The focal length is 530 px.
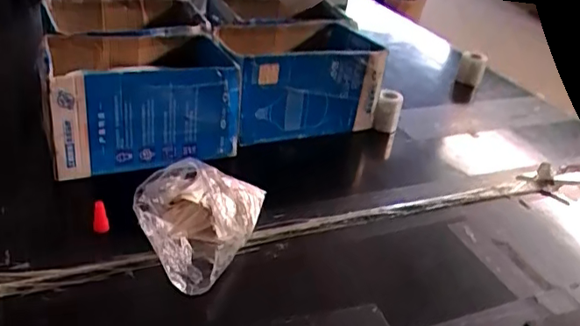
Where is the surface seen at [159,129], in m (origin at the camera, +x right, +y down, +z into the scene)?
(-0.196, -0.051, 0.805)

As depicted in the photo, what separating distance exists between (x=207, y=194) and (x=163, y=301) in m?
0.154

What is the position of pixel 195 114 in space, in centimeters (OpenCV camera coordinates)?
(-14.0, -7.2, 79.5)

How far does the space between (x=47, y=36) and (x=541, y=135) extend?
92.7 centimetres

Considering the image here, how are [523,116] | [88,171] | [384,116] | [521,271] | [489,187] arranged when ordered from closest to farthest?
[521,271] → [88,171] → [489,187] → [384,116] → [523,116]

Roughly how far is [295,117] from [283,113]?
0.026 m

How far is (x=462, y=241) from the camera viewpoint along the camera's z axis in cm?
74.6

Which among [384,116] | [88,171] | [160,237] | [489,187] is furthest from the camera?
[384,116]

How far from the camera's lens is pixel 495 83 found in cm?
133.2

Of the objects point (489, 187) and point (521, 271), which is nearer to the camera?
point (521, 271)

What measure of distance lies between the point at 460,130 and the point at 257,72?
1.515 feet

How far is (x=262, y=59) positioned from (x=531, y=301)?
1.714 feet

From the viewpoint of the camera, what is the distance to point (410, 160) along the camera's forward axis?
107.5cm

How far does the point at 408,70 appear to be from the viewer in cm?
137.3

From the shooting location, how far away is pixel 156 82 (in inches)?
30.90

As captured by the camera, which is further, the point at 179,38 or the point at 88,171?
the point at 179,38

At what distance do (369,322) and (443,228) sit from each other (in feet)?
0.755

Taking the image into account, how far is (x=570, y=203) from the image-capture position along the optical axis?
88.3 centimetres

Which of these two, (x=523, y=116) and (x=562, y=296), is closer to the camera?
(x=562, y=296)

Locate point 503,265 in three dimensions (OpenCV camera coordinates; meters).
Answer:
(0.288, 0.139, 0.720)

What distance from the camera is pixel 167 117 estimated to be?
2.637 ft

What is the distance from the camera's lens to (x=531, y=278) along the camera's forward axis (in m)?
0.703

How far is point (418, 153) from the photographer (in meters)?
1.066
